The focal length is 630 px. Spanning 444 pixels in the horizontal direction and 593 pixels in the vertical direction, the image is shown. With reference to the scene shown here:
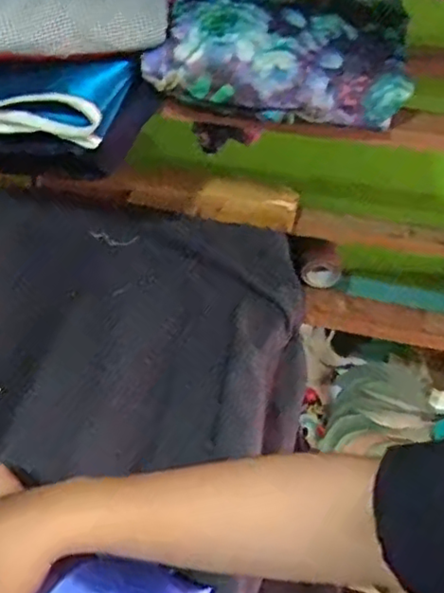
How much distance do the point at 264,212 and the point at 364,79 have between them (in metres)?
0.313

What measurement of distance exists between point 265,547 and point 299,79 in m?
0.330

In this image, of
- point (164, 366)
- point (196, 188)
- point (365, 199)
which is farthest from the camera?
point (365, 199)

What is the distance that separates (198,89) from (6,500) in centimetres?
32.9

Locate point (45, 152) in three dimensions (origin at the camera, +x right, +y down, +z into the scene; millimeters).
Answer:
(-150, -122, 514)

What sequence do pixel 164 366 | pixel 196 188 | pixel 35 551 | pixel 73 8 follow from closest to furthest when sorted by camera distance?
pixel 35 551
pixel 73 8
pixel 164 366
pixel 196 188

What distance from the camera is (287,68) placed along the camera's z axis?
48.0cm

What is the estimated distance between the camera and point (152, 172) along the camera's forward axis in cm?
78.0

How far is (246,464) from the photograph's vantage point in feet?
1.404

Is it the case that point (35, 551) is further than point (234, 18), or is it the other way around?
point (234, 18)

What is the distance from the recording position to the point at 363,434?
82.2cm

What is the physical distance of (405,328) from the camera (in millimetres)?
695

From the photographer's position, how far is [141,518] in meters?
0.414

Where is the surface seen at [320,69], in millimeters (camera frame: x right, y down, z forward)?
(78, -179, 482)

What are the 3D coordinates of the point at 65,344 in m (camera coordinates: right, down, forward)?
(-0.156, 0.046, 0.632)

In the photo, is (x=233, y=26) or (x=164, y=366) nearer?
(x=233, y=26)

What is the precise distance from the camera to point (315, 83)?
479 millimetres

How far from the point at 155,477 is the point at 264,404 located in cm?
20.8

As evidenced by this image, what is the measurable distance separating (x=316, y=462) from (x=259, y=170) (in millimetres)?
676

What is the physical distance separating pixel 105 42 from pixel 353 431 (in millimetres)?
568

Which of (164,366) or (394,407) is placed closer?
(164,366)

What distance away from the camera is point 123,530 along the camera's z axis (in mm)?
412

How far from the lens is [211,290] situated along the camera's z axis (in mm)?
650
